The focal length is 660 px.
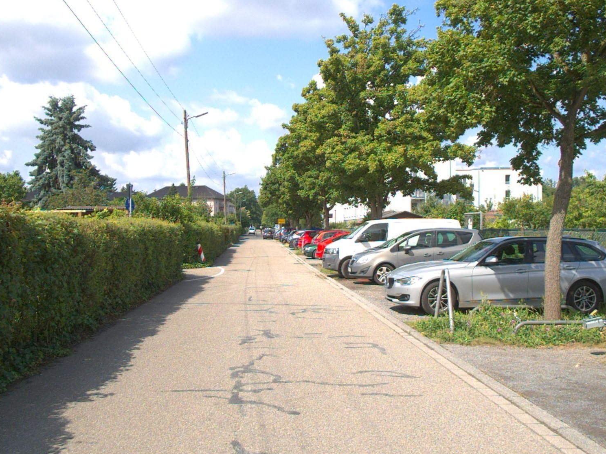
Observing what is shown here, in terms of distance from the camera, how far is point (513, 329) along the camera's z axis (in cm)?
963

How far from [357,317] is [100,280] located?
4.67m

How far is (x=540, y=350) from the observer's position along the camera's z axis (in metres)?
8.81

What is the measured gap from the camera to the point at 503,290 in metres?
12.4

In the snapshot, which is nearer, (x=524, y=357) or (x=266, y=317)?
(x=524, y=357)

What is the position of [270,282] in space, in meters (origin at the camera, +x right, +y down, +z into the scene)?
(-0.99, 1.62, 19.98)

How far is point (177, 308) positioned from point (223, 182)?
59722mm

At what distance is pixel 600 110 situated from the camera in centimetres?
1193

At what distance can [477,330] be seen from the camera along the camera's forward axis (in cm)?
983

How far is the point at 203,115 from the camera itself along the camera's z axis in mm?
34511

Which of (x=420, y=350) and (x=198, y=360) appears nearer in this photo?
(x=198, y=360)

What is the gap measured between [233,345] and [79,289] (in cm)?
224

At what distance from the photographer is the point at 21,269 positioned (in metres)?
6.64

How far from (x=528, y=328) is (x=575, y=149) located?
4109mm

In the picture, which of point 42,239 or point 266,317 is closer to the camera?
point 42,239

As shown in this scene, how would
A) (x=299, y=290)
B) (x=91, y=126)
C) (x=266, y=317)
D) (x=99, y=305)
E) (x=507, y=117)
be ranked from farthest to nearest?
(x=91, y=126)
(x=299, y=290)
(x=507, y=117)
(x=266, y=317)
(x=99, y=305)

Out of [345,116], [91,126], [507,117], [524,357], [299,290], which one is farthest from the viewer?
[91,126]

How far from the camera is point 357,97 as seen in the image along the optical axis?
24.1 metres

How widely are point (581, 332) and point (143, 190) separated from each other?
2044 centimetres

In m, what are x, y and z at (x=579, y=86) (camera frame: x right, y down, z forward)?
(3.73, -1.81, 9.01)

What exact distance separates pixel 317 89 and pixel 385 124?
4702 mm

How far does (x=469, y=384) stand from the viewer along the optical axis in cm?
672

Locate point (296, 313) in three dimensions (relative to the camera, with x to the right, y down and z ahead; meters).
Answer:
(-0.12, 1.55, 12.25)
